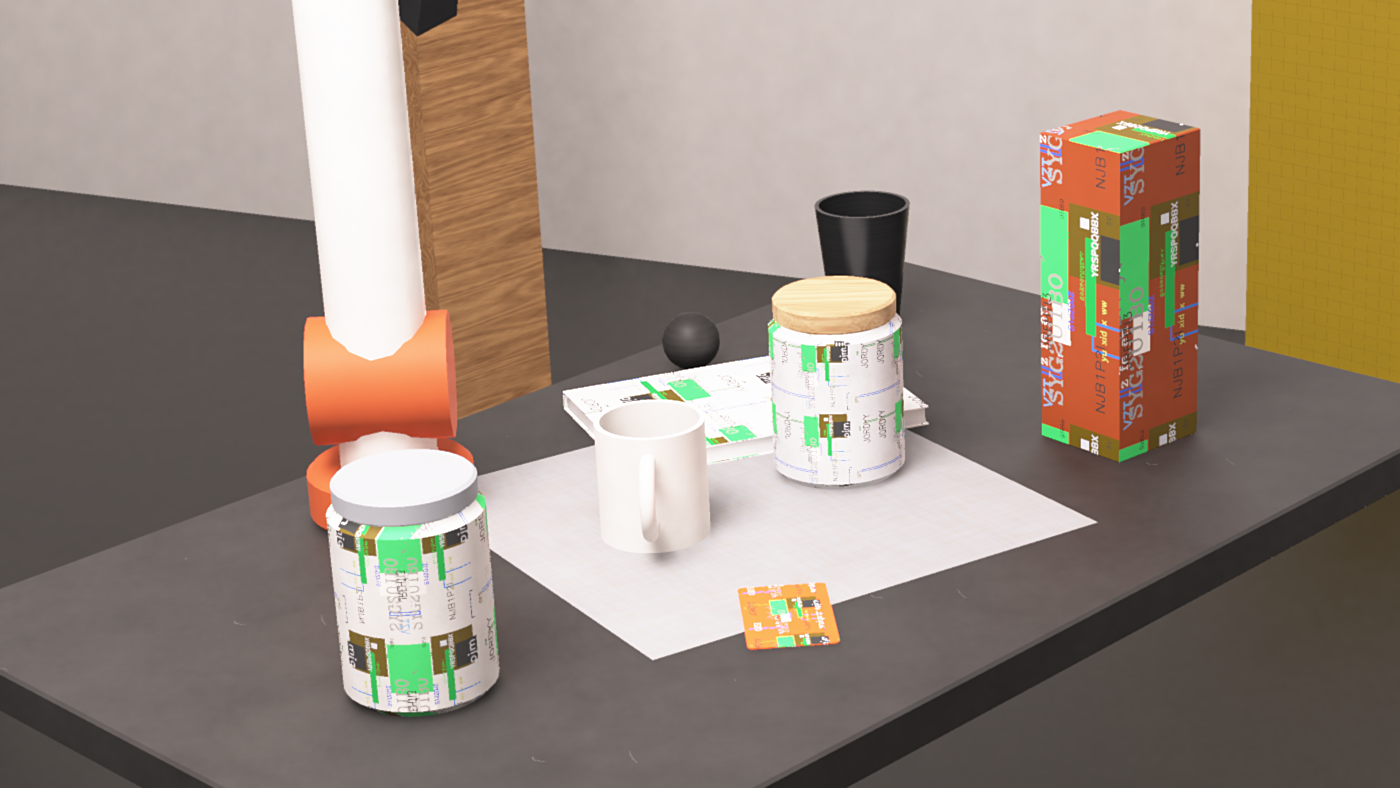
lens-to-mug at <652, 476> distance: 6 ft
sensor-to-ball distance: 7 ft
